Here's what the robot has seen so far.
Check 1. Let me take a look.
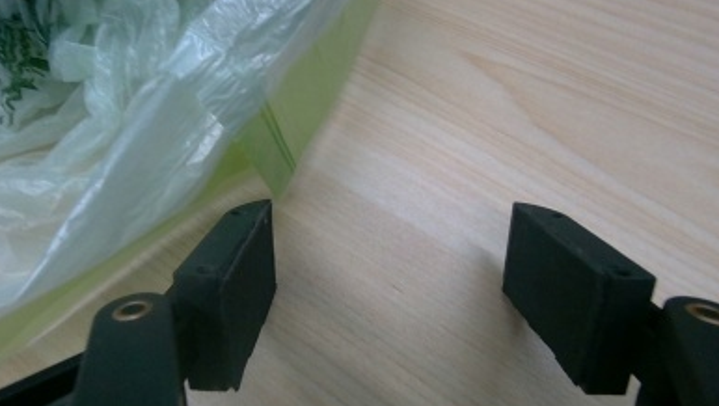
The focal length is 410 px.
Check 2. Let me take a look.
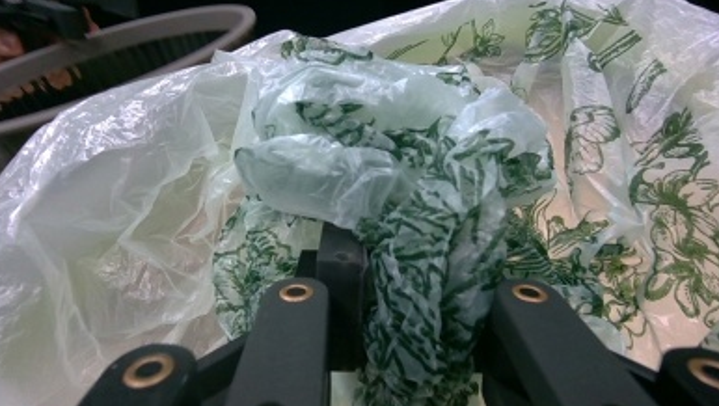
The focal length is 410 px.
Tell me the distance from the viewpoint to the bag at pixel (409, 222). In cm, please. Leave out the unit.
7.6
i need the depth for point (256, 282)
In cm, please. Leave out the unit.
9.4
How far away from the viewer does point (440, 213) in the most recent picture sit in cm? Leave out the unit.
7.5
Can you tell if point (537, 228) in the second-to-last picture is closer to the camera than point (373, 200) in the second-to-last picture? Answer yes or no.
Yes
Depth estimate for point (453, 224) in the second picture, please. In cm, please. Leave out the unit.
7.4
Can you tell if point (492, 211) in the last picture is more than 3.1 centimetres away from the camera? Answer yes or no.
Yes
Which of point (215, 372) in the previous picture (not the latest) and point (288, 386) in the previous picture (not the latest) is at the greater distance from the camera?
point (288, 386) in the previous picture (not the latest)
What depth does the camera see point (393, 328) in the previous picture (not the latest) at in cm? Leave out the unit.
10.4
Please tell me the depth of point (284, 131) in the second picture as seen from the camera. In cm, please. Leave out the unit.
8.6
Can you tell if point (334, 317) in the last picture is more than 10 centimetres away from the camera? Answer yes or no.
No
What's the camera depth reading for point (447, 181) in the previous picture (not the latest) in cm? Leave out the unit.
12.3
